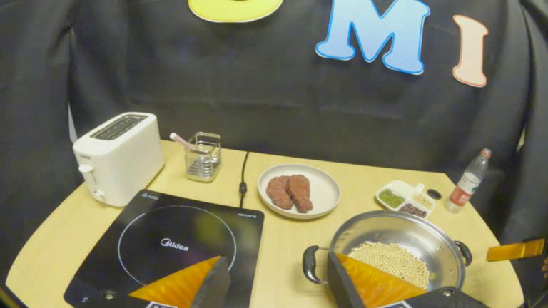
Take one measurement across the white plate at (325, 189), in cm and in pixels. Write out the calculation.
Real size ≈ 21.7 cm
Opposite edges: (259, 178), (336, 204)
Apparent size = √((336 − 259)² + (204 − 178)²) = 81 px
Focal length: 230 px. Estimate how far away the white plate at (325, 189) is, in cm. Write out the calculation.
Distance = focal length × real size / apparent size = 230 × 21.7 / 81 = 61.6 cm
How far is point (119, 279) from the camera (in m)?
0.229
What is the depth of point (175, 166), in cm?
63.2
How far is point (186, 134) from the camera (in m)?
0.760
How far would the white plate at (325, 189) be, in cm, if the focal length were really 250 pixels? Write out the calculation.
Distance = focal length × real size / apparent size = 250 × 21.7 / 81 = 67.0 cm
